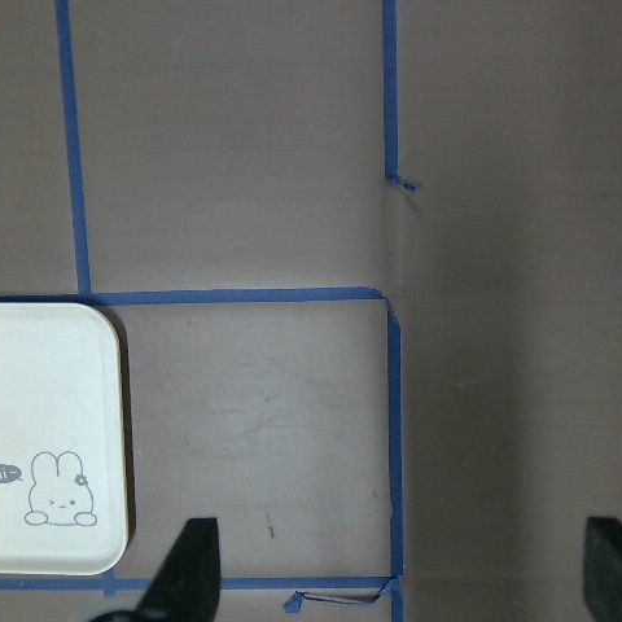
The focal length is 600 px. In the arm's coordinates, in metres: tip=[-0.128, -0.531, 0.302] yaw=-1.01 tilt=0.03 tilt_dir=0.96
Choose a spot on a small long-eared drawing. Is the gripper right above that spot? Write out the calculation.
Small long-eared drawing: at (60, 493)
Spot straight below the gripper: (385, 354)
Offset right in the picture ≈ -0.266 m
Offset up in the picture ≈ -0.108 m
Picture right, in the arm's axes = (cos(yaw), sin(yaw)) = (cos(-1.01), sin(-1.01)) = (0.532, -0.847)
Picture up, in the arm's axes = (-sin(yaw), cos(yaw)) = (0.847, 0.532)
Move = offset right × picture right + offset up × picture up = -0.266 × (0.532, -0.847) + (-0.108) × (0.847, 0.532) = (-0.233, 0.168) m
Target = tip + move = (-0.128, -0.531) + (-0.233, 0.168) = (-0.361, -0.363) m
Distance to move = √((-0.233)² + 0.168²) = 0.287 m
Lined up (within 0.02 m)? 0.287 ≥ 0.02, so no
